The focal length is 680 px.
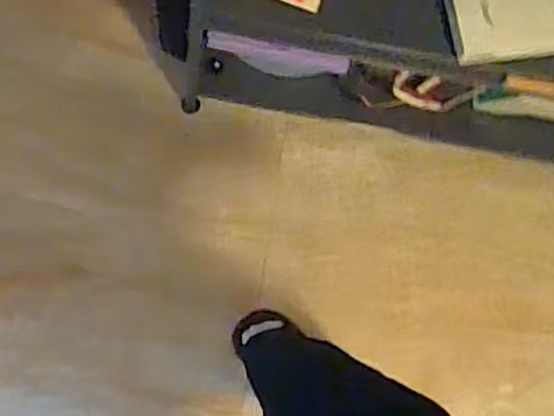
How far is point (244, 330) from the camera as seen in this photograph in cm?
128.3

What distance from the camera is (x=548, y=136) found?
4.581ft

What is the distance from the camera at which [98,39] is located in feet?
4.654

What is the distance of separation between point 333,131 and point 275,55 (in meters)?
0.264

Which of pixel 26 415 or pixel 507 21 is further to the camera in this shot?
pixel 26 415

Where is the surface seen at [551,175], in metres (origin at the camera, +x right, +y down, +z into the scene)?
(0.550, -0.068, 1.439)

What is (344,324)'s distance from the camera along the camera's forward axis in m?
1.468

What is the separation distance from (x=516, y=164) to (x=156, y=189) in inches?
28.93

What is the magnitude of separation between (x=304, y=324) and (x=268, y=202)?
0.810 ft

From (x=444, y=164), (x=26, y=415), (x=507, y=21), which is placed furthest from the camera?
(x=444, y=164)

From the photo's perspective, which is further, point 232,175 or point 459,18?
point 232,175

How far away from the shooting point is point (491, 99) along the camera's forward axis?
125.7 cm

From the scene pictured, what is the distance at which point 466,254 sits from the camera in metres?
1.482

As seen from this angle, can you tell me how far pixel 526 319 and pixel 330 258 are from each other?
414 mm

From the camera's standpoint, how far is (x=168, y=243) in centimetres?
133.7

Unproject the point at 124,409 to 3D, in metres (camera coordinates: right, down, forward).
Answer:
(-0.289, 0.377, 1.273)

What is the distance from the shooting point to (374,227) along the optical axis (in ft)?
4.864

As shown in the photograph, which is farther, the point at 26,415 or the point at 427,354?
the point at 427,354

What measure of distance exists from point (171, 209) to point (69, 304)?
271mm

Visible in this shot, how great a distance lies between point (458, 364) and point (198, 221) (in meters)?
0.620

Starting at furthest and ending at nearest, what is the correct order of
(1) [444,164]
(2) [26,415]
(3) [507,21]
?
(1) [444,164], (2) [26,415], (3) [507,21]

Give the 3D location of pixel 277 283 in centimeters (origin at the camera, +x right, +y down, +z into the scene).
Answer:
(-0.3, 14.9, 137.0)

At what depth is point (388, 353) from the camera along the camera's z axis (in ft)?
4.834
